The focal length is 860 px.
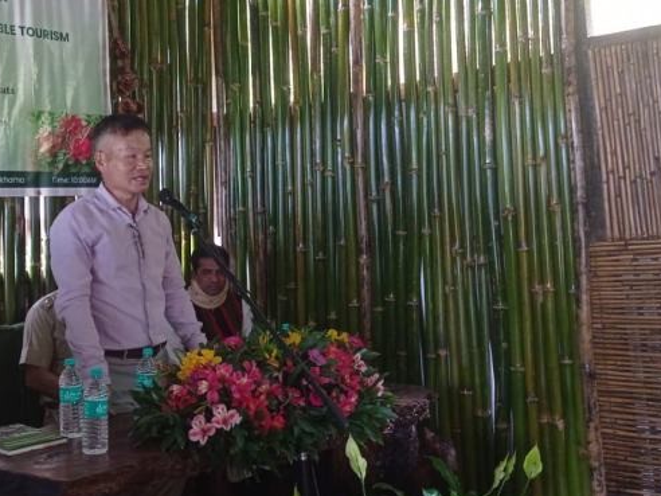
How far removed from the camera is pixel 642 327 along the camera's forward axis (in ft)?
13.4

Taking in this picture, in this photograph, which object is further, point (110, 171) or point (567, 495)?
point (567, 495)

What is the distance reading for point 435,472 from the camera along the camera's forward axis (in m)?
4.01

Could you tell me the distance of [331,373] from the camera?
277 cm

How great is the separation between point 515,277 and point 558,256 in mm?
233

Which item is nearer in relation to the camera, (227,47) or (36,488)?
(36,488)

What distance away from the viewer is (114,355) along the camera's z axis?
10.4 feet

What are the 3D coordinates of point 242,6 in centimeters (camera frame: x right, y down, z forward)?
(-55, -151, 531)

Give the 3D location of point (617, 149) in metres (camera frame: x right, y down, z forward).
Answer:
(1.30, -0.45, 4.10)

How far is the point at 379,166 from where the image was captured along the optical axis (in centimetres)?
475

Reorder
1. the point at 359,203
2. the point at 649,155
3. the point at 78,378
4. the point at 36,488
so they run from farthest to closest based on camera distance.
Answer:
the point at 359,203 > the point at 649,155 > the point at 78,378 > the point at 36,488

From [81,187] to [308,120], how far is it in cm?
136

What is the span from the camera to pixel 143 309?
3.22 metres

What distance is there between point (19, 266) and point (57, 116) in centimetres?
84

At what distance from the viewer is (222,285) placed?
4.46 metres

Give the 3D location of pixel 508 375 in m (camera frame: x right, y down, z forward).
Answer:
(0.87, 0.63, 4.38)

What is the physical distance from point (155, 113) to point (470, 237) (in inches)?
76.9

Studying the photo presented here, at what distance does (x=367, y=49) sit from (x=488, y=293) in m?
1.49

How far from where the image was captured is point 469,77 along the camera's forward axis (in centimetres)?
445

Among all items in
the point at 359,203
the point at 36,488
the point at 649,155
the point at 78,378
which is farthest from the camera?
the point at 359,203

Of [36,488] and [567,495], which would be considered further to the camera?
[567,495]

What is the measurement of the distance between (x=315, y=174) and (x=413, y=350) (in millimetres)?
1152

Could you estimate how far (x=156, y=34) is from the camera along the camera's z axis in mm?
5012
